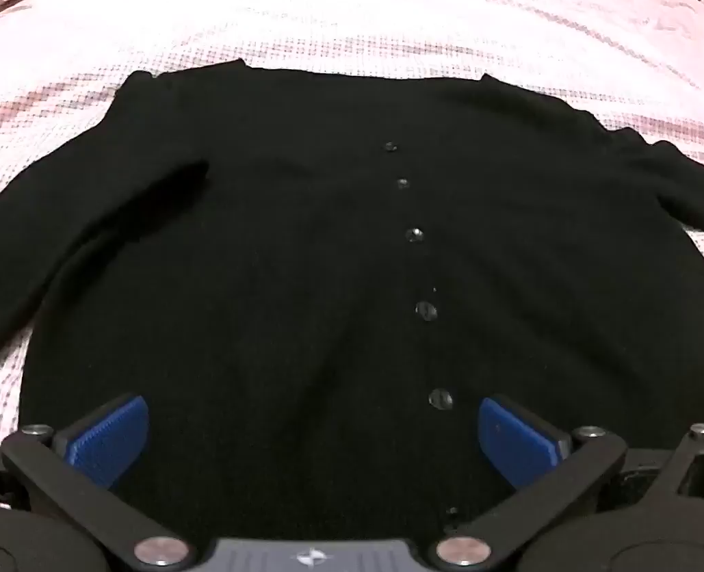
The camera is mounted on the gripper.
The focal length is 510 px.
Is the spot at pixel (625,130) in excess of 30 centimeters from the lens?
yes
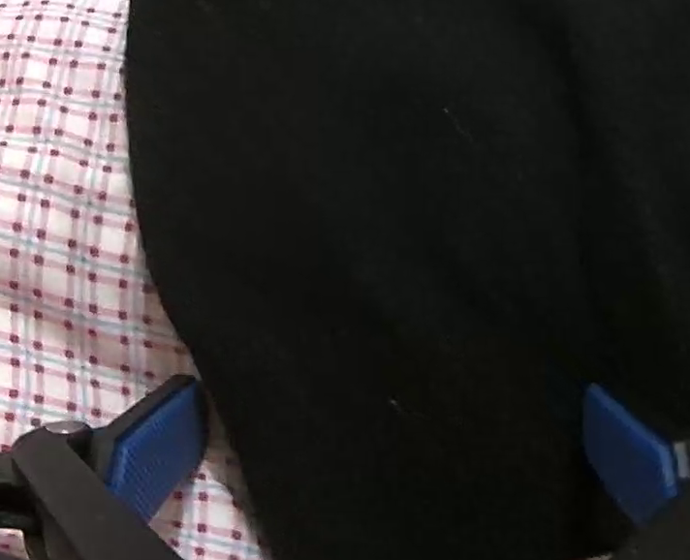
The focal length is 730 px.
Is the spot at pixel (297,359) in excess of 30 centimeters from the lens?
no
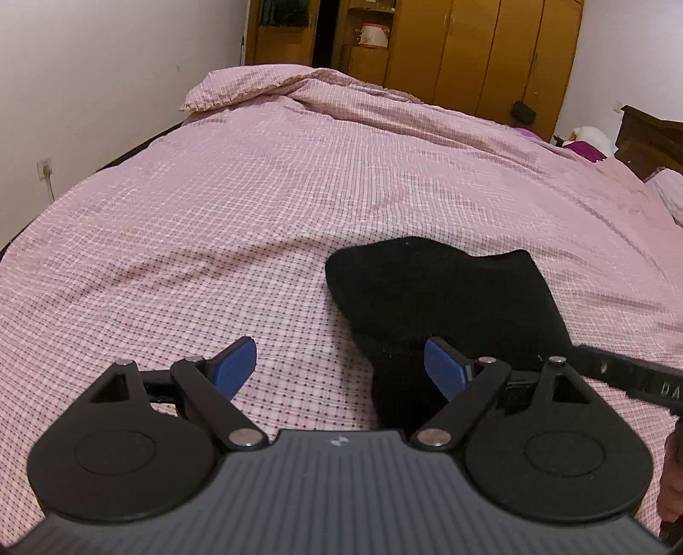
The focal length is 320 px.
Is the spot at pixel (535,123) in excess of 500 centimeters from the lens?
no
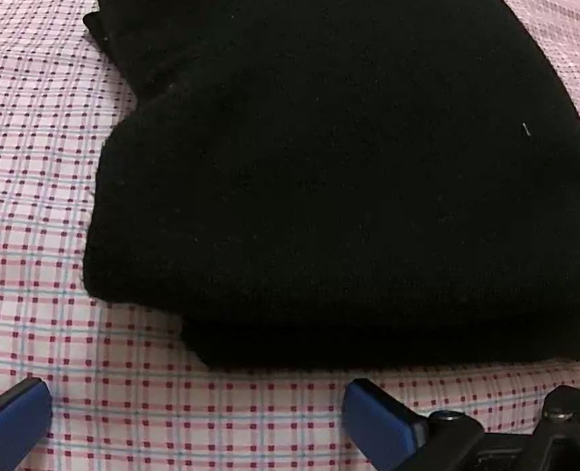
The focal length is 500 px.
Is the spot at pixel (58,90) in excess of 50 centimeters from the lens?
no
